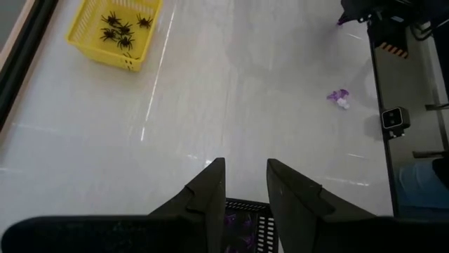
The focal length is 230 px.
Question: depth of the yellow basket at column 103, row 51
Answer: 34 centimetres

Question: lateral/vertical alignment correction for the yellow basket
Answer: Left: 20 centimetres, then up: 5 centimetres

